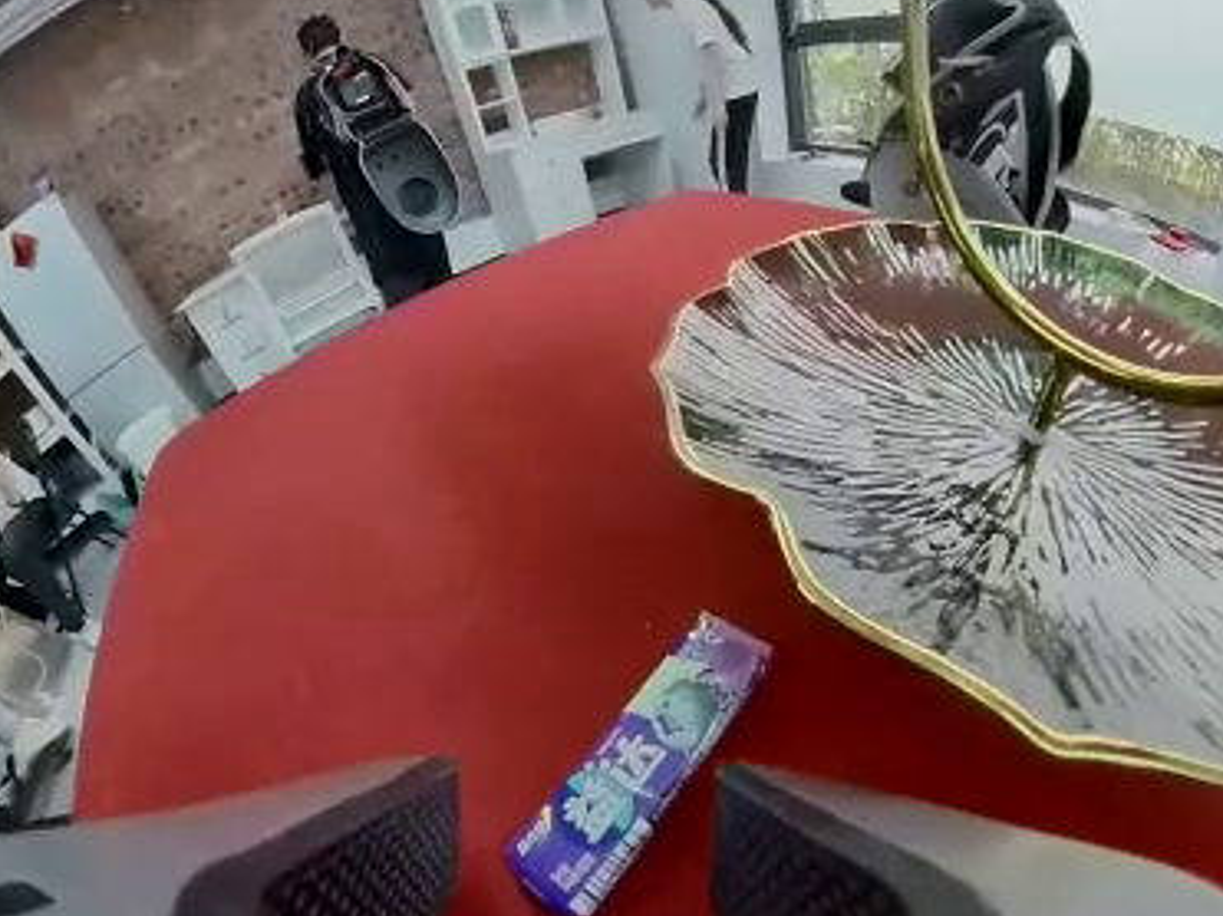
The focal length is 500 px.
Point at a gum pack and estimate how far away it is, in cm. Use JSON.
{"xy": [637, 762], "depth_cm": 10.8}
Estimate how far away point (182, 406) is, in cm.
212.9
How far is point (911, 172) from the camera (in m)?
0.50
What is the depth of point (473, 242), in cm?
301.0
